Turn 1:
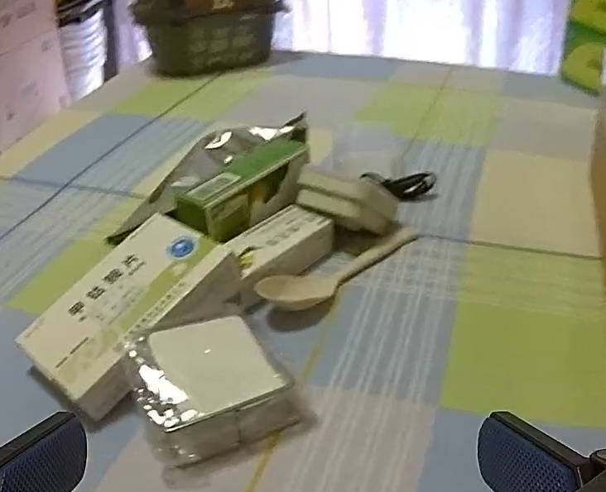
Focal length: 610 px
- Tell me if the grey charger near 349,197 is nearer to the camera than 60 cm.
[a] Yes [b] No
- [a]
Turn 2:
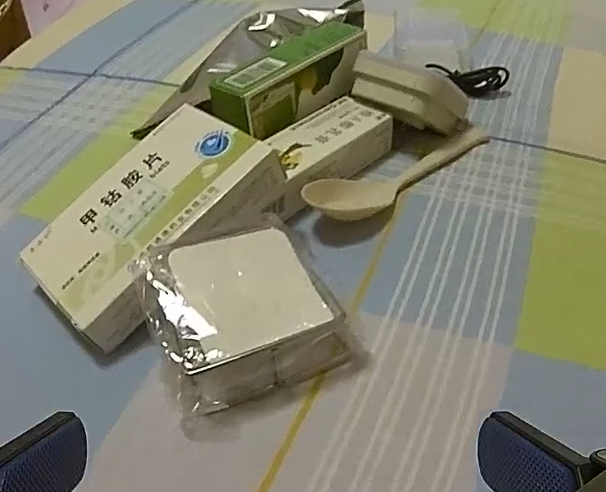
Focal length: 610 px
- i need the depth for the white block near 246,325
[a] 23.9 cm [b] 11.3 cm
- [a]
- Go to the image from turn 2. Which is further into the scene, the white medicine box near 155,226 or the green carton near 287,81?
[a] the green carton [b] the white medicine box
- [a]
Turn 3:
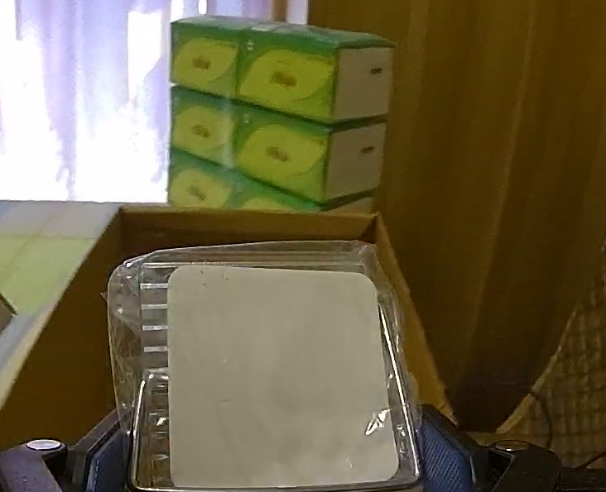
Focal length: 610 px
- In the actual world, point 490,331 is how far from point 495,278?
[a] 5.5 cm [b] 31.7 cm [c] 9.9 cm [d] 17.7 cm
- [c]
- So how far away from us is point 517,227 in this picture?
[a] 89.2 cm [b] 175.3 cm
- [a]
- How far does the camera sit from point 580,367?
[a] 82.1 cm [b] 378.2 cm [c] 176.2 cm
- [a]
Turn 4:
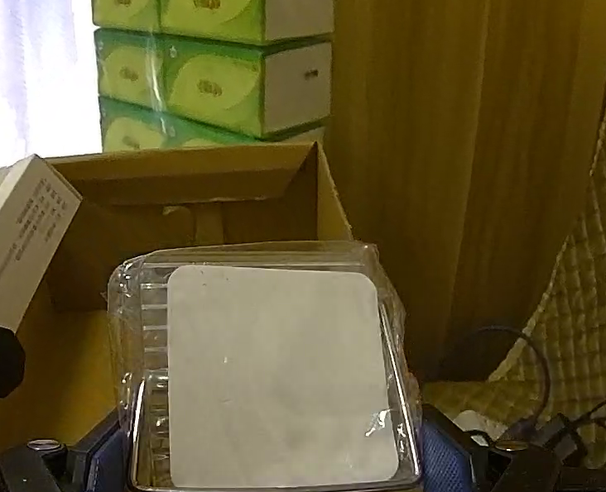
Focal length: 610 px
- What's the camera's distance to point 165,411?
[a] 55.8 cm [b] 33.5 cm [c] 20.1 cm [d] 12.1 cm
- [d]
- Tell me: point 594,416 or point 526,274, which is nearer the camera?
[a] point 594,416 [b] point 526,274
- [a]
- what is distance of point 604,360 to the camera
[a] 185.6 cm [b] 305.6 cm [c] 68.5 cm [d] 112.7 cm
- [c]
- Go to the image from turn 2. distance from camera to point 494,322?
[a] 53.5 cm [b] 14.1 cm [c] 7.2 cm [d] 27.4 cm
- [d]
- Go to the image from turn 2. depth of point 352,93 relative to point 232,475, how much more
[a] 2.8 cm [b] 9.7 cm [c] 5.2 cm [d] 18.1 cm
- [d]
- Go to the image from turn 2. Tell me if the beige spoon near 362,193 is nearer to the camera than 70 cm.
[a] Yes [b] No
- [a]
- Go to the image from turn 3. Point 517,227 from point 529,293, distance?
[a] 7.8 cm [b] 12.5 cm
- [b]
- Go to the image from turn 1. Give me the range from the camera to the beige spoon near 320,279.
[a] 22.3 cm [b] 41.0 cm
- [b]
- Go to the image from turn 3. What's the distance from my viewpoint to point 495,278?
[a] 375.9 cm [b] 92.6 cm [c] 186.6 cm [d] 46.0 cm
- [b]
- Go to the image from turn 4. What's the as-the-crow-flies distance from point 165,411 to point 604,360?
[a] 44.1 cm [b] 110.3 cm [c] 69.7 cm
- [c]
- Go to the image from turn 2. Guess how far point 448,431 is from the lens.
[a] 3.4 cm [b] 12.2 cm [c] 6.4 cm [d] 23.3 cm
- [d]
